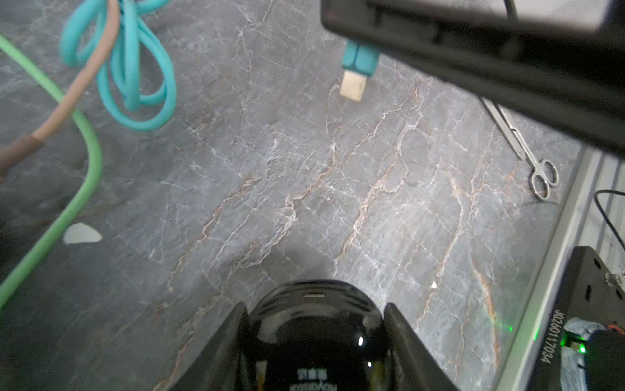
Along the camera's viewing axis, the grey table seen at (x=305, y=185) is 0.132 meters out.
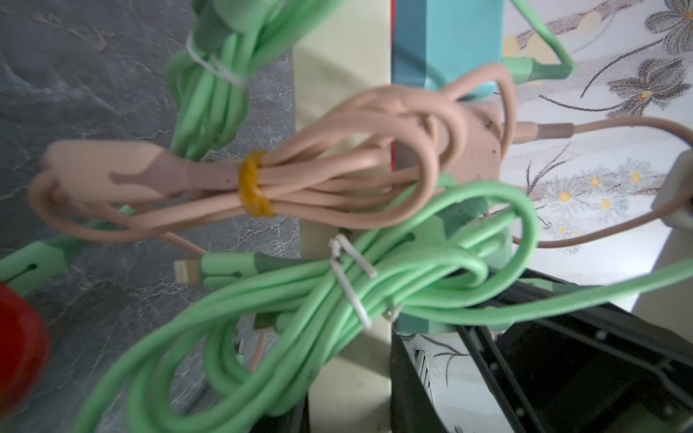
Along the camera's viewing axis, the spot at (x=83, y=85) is 0.103 meters out.
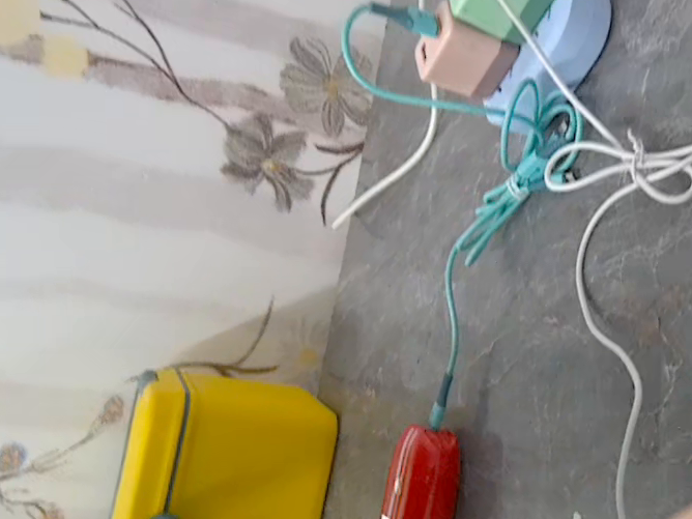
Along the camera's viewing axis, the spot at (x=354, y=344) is 0.668 meters out.
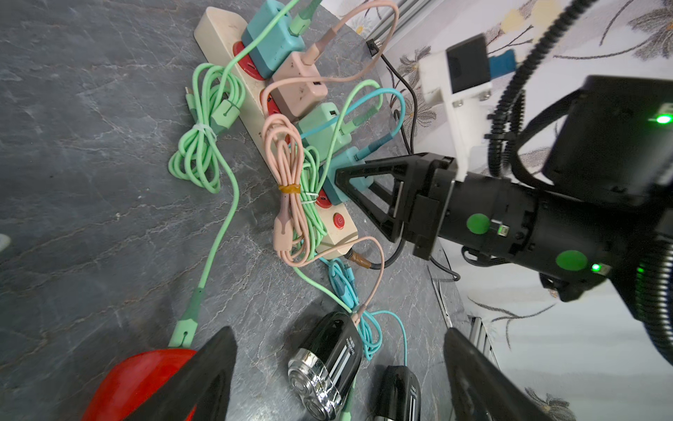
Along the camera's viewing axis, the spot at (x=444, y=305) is 0.469 meters out.
